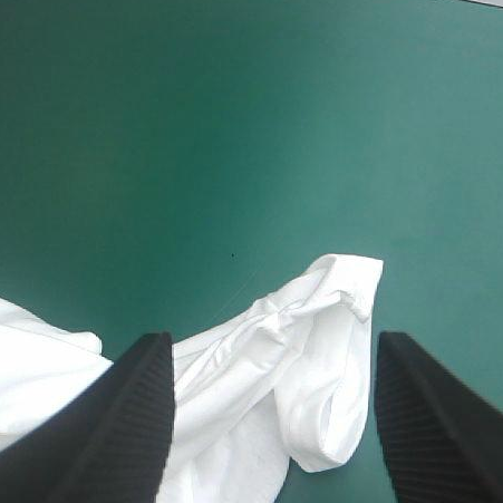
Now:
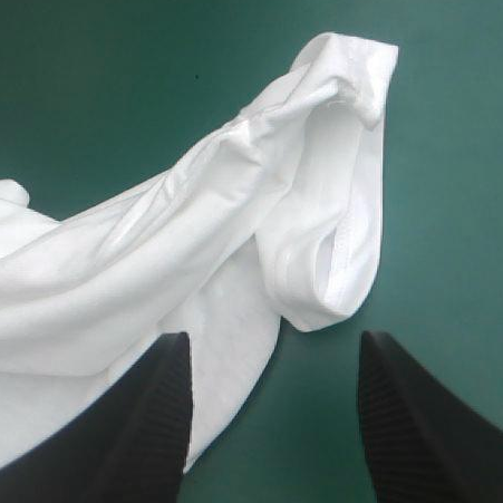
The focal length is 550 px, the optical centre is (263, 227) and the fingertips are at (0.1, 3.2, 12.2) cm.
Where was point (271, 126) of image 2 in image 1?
[293, 319]
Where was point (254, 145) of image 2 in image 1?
[281, 331]
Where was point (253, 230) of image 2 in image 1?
[273, 386]
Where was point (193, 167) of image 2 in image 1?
[236, 344]
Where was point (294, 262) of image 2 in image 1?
[304, 417]
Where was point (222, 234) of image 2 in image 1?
[251, 392]
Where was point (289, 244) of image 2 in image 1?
[300, 401]
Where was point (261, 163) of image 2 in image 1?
[285, 344]
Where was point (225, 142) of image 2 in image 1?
[261, 328]
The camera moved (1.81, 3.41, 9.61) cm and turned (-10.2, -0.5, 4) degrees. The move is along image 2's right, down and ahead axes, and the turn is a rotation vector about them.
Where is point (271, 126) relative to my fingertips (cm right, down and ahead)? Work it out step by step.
Same point in image 1: (293, 319)
Lens distortion: small
Corrected for the turn = (293, 319) rotated by (10.2, 0.5, -4) degrees = (300, 218)
Disparity in y = 218 - 126 = 92 px
Pixels from centre = 218 - 227 = -9 px
Depth = (focal length * move down - pixels from centre * move ahead) / disparity = (550 * 3.41 - (-9) * 9.61) / 92 = (1875.5 - (-86.49)) / 92 = 1961.99 / 92 = 21.3 cm
Right of the camera = (x - centre x) * depth / focal length = (271 - 263) * 21.3 / 550 = 0.3 cm
Down from the camera = (y - centre y) * depth / focal length = (126 - 227) * 21.3 / 550 = -3.9 cm
From the fingertips = (right, down, depth) - fingertips = (0.3, -3.9, 21.3) - (0.1, 3.2, 12.2) = (0.2, -7.1, 9.1) cm
Between the fingers? no
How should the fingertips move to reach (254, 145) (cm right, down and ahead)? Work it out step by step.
Same point in image 1: (281, 331)
Lens distortion: small
Corrected for the turn = (281, 331) rotated by (10.2, 0.5, -4) degrees = (289, 230)
Disparity in y = 230 - 145 = 85 px
Pixels from centre = 230 - 227 = 3 px
Depth = (focal length * move down - pixels from centre * move ahead) / disparity = (550 * 3.41 - 3 * 9.61) / 85 = (1875.5 - 28.83) / 85 = 1846.67 / 85 = 21.7 cm
Right of the camera = (x - centre x) * depth / focal length = (254 - 263) * 21.7 / 550 = -0.4 cm
Down from the camera = (y - centre y) * depth / focal length = (145 - 227) * 21.7 / 550 = -3.2 cm
From the fingertips = (right, down, depth) - fingertips = (-0.4, -3.2, 21.7) - (0.1, 3.2, 12.2) = (-0.5, -6.4, 9.5) cm
Between the fingers? no
